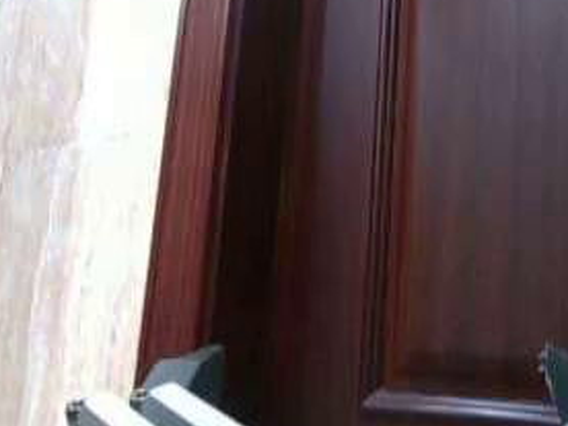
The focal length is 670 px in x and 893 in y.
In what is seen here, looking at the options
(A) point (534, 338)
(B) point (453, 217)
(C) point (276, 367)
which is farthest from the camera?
(C) point (276, 367)

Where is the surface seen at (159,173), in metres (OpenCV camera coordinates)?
(-0.119, -0.030, 0.661)

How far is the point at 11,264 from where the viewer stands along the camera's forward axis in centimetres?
80.8

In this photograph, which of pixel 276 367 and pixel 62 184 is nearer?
pixel 276 367

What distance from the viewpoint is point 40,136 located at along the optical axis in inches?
32.73

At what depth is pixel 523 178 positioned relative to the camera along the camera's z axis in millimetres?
578

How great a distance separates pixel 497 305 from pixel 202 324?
10.29 inches

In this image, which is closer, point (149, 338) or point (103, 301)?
point (149, 338)

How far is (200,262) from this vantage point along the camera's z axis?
625mm

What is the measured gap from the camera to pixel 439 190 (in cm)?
62.2

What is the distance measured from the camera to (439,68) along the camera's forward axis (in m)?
0.645

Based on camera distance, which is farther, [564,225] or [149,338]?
[149,338]

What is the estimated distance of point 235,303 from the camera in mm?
657

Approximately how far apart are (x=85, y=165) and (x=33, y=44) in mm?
184

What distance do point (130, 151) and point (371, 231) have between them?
273 millimetres

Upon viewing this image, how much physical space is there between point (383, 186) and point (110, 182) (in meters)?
0.301

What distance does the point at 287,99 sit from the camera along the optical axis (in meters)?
0.730

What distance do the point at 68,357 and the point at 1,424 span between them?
10.2 centimetres

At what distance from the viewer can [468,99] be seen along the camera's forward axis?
621mm

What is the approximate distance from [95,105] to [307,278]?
0.978ft

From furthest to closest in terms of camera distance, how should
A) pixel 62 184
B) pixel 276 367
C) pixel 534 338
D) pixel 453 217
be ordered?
pixel 62 184 > pixel 276 367 > pixel 453 217 > pixel 534 338

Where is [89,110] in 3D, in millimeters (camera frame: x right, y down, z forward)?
(-223, -91, 792)

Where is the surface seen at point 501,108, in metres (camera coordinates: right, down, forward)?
(0.203, -0.074, 0.602)
